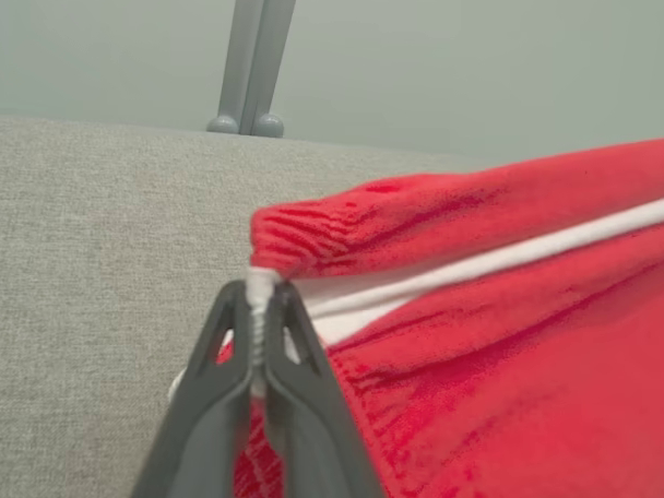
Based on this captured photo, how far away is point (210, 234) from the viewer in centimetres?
24.6

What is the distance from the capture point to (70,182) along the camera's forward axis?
0.250 metres

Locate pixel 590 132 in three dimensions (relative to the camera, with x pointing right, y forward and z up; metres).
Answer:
(0.389, 0.895, 0.177)

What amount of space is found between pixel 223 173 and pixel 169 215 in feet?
0.197

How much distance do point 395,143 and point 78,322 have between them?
66.5 centimetres

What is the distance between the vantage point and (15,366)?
0.524 ft

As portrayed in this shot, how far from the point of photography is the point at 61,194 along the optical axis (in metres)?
0.240

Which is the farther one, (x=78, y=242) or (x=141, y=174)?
(x=141, y=174)

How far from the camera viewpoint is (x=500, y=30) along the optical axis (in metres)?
0.733

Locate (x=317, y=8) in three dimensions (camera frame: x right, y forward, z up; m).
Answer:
(-0.019, 0.639, 0.282)

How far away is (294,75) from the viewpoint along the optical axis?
0.683 metres

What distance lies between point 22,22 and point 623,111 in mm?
843

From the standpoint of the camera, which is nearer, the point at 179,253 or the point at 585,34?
the point at 179,253

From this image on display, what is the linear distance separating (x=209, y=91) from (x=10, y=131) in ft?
1.272

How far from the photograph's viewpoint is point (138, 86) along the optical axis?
60.8 cm

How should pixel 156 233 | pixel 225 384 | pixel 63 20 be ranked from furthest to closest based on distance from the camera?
pixel 63 20, pixel 156 233, pixel 225 384

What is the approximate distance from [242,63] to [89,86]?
0.604ft

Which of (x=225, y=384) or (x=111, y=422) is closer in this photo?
(x=225, y=384)

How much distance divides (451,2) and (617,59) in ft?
0.950

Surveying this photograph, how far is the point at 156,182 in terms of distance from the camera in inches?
10.71

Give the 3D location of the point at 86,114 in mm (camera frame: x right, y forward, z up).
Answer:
(-291, 605, 163)

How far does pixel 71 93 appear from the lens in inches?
22.96

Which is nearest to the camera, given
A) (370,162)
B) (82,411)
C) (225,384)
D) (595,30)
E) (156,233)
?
(225,384)
